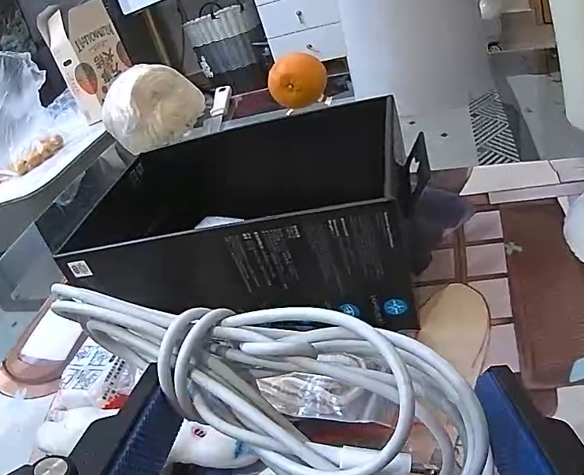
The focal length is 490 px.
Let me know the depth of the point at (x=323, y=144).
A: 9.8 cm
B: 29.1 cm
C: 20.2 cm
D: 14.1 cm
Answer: B
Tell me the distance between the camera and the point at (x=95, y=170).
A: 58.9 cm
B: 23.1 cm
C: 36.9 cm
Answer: A
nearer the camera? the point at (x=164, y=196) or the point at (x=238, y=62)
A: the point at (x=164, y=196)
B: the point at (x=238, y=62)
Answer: A
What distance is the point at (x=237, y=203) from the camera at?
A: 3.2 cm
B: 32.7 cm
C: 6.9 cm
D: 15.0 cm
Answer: B
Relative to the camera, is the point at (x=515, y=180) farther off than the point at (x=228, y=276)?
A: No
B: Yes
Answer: B
